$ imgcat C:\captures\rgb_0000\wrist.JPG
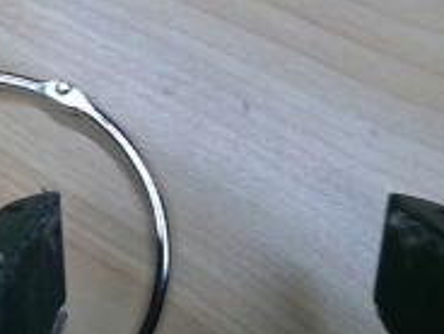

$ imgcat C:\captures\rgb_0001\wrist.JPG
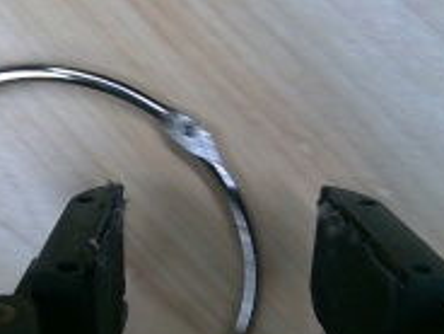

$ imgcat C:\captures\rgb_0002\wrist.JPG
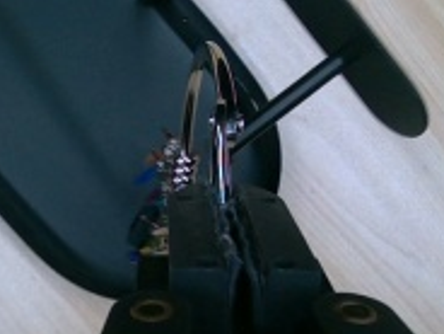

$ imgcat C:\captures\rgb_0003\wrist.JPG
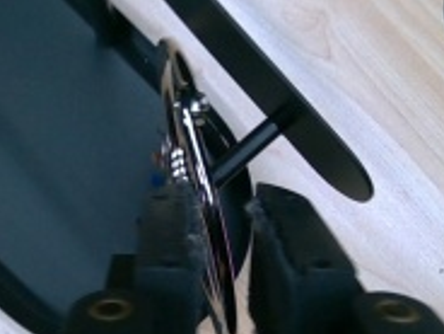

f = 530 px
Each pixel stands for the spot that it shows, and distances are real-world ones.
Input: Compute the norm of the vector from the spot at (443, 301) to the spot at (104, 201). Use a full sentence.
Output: The real-world distance between the spot at (443, 301) and the spot at (104, 201) is approximately 0.212 m.
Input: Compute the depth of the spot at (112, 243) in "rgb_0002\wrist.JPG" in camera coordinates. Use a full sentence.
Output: The z-distance from the camera to the spot at (112, 243) in "rgb_0002\wrist.JPG" is 0.312 m.
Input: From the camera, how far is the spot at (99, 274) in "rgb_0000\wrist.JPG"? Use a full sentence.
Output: The distance between the lens and the spot at (99, 274) in "rgb_0000\wrist.JPG" is 0.120 m.
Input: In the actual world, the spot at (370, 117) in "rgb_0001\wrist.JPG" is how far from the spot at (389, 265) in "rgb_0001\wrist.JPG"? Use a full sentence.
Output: The 3D distance between the spot at (370, 117) in "rgb_0001\wrist.JPG" and the spot at (389, 265) in "rgb_0001\wrist.JPG" comes to 0.053 m.
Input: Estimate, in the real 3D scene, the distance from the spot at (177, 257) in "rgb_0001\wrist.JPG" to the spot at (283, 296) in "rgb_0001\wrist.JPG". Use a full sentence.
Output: In the real scene, the spot at (177, 257) in "rgb_0001\wrist.JPG" and the spot at (283, 296) in "rgb_0001\wrist.JPG" are separated by 0.027 m, point to point.
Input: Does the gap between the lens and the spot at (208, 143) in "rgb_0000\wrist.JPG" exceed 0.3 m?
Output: No
